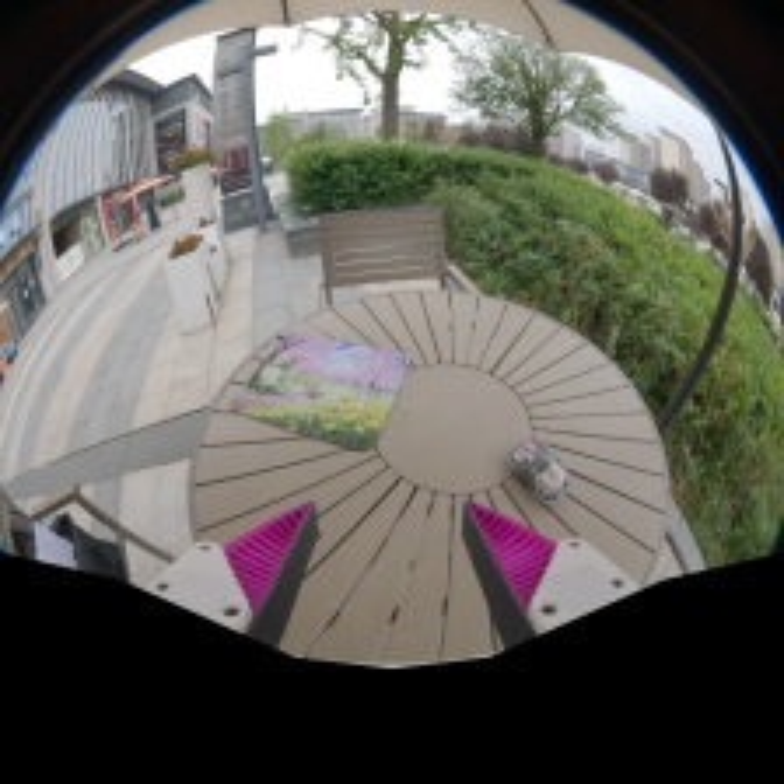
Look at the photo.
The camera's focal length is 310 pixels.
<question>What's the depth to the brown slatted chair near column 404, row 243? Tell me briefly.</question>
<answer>111.8 cm, roughly.</answer>
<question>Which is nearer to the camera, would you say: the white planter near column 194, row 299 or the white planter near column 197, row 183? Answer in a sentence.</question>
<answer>The white planter near column 194, row 299 is closer to the camera.</answer>
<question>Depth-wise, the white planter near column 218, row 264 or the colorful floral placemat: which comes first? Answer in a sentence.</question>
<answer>That would be the colorful floral placemat.</answer>
